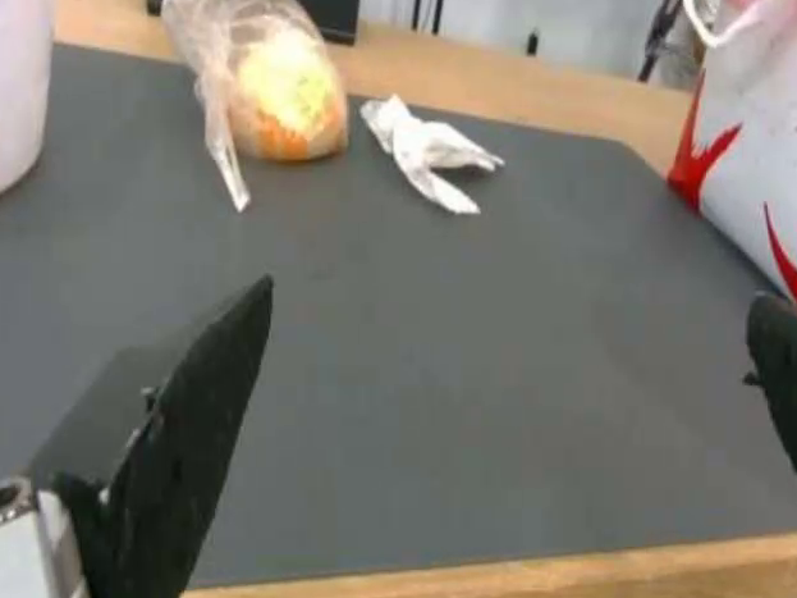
- the tan bun physical width: 68 millimeters
